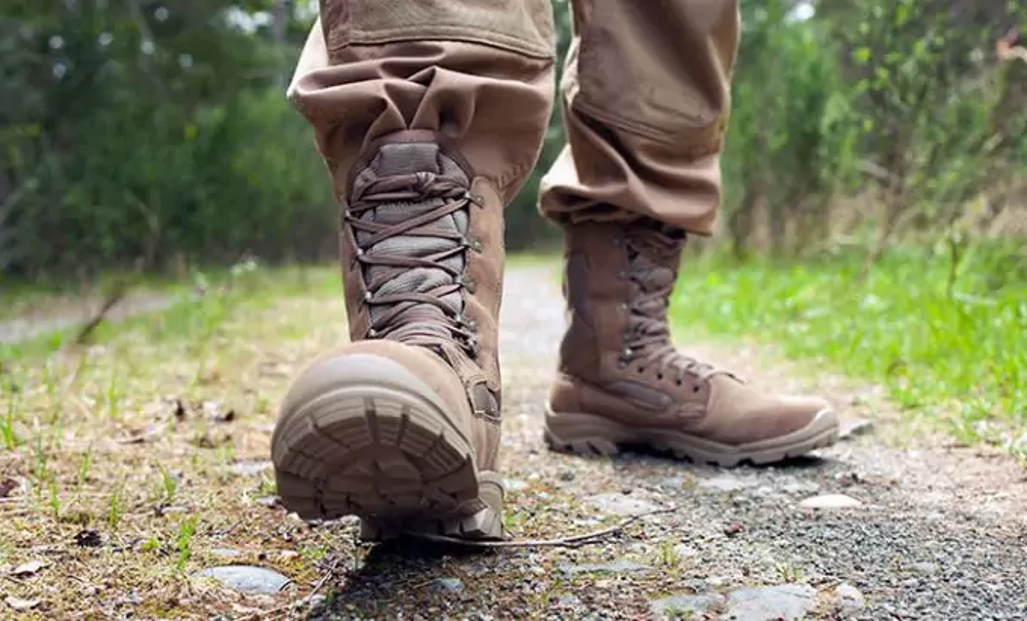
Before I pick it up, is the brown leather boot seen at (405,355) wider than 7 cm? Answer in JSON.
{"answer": true}
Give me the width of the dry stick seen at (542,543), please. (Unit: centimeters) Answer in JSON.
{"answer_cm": 0.4}
